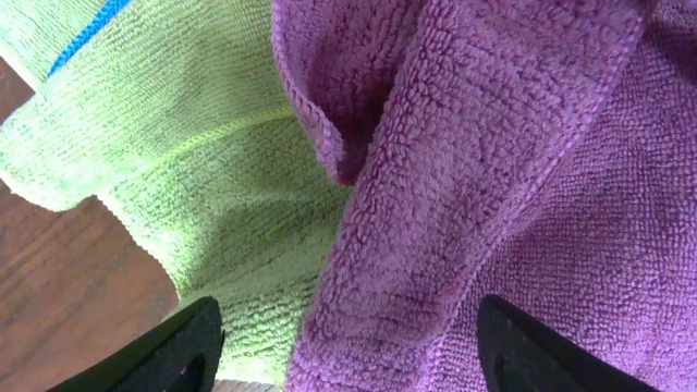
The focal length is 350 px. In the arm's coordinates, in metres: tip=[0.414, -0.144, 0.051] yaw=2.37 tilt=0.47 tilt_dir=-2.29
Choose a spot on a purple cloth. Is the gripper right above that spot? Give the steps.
Purple cloth: at (499, 110)
Spot straight below the gripper: (345, 316)
Gap right in the picture ≈ 0.038 m
Gap up in the picture ≈ 0.055 m
Picture right, in the arm's axes = (cos(yaw), sin(yaw)) = (cos(2.37), sin(2.37)) = (-0.717, 0.697)
Picture up, in the arm's axes = (-sin(yaw), cos(yaw)) = (-0.697, -0.717)
Move = gap right × picture right + gap up × picture up = 0.038 × (-0.717, 0.697) + 0.055 × (-0.697, -0.717) = (-0.066, -0.013) m
Goal = tip + move = (0.414, -0.144) + (-0.066, -0.013) = (0.348, -0.157) m
Distance to move = √((-0.066)² + (-0.013)²) = 0.067 m
Lined up (within 0.02 m)? 0.067 ≥ 0.02, so no
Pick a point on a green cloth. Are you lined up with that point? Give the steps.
Green cloth: at (156, 129)
Spot straight below the gripper: (345, 316)
Gap right in the picture ≈ -0.066 m
Gap up in the picture ≈ 0.057 m
Picture right, in the arm's axes = (cos(yaw), sin(yaw)) = (cos(2.37), sin(2.37)) = (-0.717, 0.697)
Picture up, in the arm's axes = (-sin(yaw), cos(yaw)) = (-0.697, -0.717)
Move = gap right × picture right + gap up × picture up = -0.066 × (-0.717, 0.697) + 0.057 × (-0.697, -0.717) = (0.008, -0.087) m
Goal = tip + move = (0.414, -0.144) + (0.008, -0.087) = (0.422, -0.231) m
Distance to move = √(0.008² + (-0.087)²) = 0.087 m
Lined up (within 0.02 m)? 0.087 ≥ 0.02, so no
